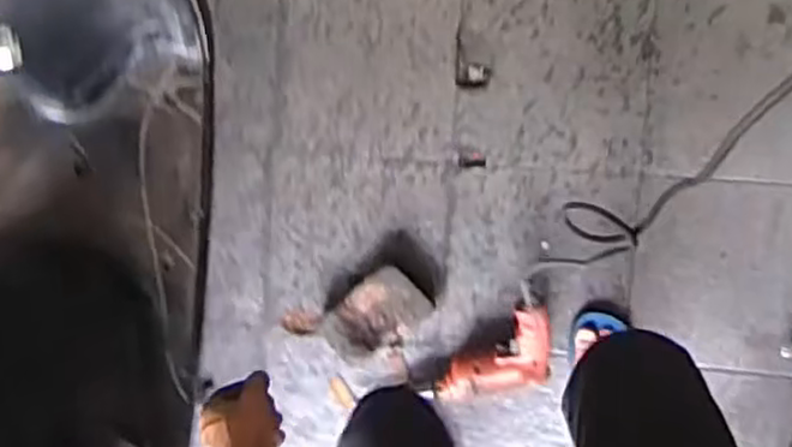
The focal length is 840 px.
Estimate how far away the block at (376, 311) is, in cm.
140.3
